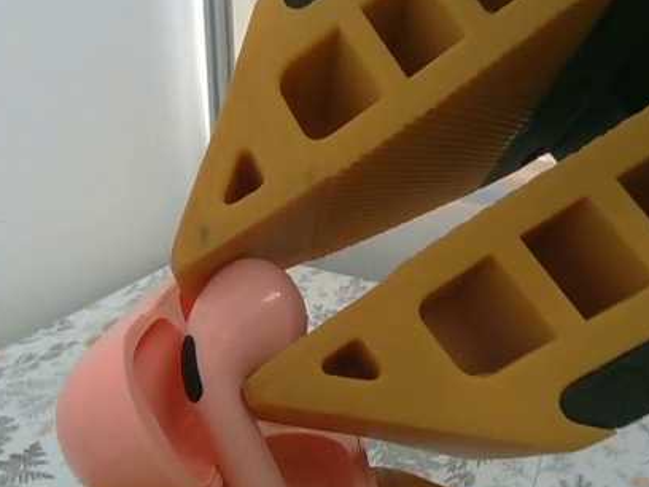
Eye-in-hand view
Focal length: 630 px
Between point (40, 234) and point (525, 102), the one more in the foreground is point (525, 102).
Measured from the camera, point (120, 185) is 82.5 cm away.
The distance between the lens and point (271, 222) is 7.6 cm.
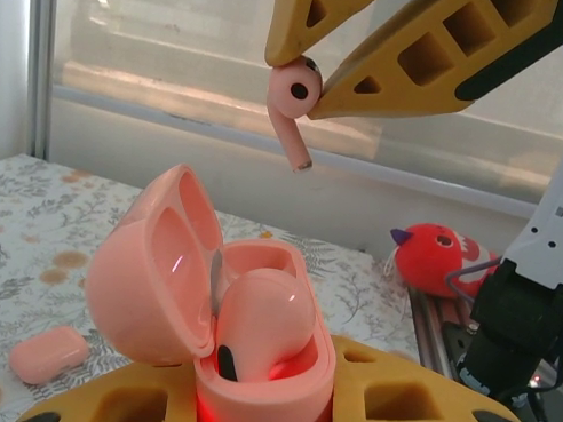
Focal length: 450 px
Between point (15, 408) and point (524, 247), the one more in the foreground is point (15, 408).
Measured from the camera, point (422, 86) is 11.2 cm away.
The distance between the lens and point (125, 205) is 69.9 cm.
